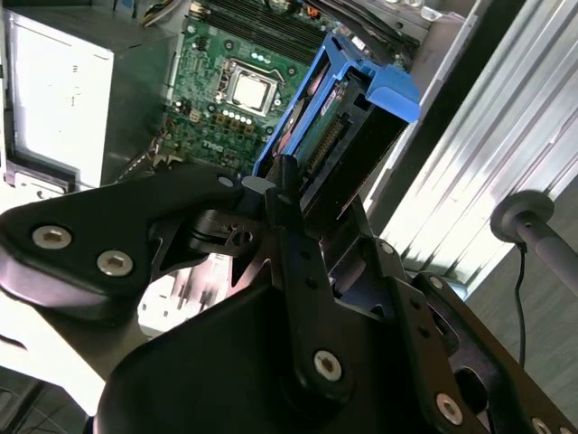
Is pixel <25, 185> at less than 19 cm from the camera?
Nope
What's the additional depth of pixel <354, 159> compared with pixel <450, 372>?
~5.3 cm
Camera-to-pixel <573, 202> range?
~139.7 cm
depth from camera for pixel <44, 91>
~29.1 cm
Is pixel <307, 391> out past 4 cm from the camera?
Yep
